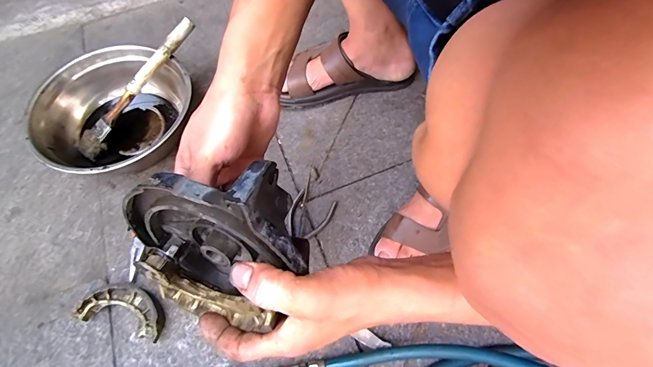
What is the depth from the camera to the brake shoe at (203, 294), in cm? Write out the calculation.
Opposite edges: (138, 261), (269, 331)
Real span across the line of sight: about 12.0 cm
Span in pixels = sqrt((269 - 138)^2 + (331 - 261)^2) = 149 px
Focal length: about 350 px
Depth = focal length * real span / span in pixels = 350 * 12.0 / 149 = 28.2 cm
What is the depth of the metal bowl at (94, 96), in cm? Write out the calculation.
Opposite edges: (28, 106), (190, 106)
Real span across the line of sight: about 27.0 cm
Span in pixels = 190 - 28 = 162 px
Depth = focal length * real span / span in pixels = 350 * 27.0 / 162 = 58.3 cm
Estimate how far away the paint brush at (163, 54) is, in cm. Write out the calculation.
Opposite edges: (194, 26), (82, 154)
Real span across the line of sight: about 28.7 cm
Span in pixels = sqrt((194 - 82)^2 + (154 - 26)^2) = 170 px
Depth = focal length * real span / span in pixels = 350 * 28.7 / 170 = 59.1 cm
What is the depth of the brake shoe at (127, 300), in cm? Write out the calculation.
Opposite edges: (80, 301), (162, 326)
Real span across the line of sight: about 11.6 cm
Span in pixels = sqrt((162 - 80)^2 + (326 - 301)^2) = 86 px
Depth = focal length * real span / span in pixels = 350 * 11.6 / 86 = 47.2 cm
